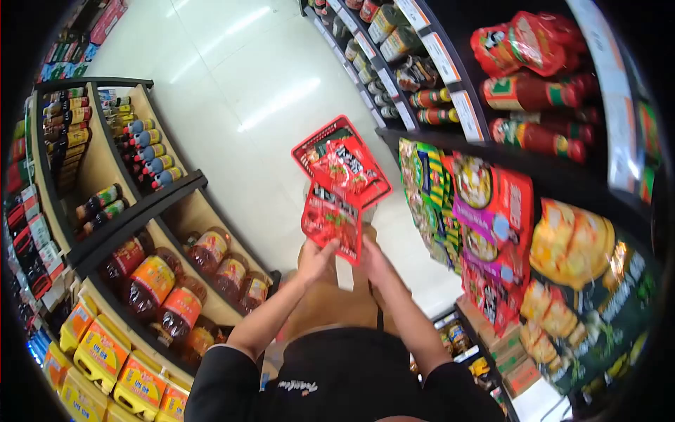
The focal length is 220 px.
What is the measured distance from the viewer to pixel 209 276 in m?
0.800

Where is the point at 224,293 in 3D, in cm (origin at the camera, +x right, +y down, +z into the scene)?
(-50.6, 36.6, 84.3)

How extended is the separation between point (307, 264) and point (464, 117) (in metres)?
0.435

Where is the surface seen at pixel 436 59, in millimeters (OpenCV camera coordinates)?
(177, -271, 282)

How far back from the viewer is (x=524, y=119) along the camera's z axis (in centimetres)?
24.5

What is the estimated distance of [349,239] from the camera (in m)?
0.518

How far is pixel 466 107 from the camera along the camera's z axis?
0.998ft

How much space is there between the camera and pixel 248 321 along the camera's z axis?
359 millimetres

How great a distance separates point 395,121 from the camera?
2.741 ft

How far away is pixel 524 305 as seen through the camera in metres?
0.252

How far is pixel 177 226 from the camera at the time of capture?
2.839ft

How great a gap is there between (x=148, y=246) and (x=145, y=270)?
14.8cm

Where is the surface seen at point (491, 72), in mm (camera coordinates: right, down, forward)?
(280, -254, 255)

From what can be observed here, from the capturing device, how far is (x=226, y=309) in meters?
0.760

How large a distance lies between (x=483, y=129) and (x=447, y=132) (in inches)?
9.14

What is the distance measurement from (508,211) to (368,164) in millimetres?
757
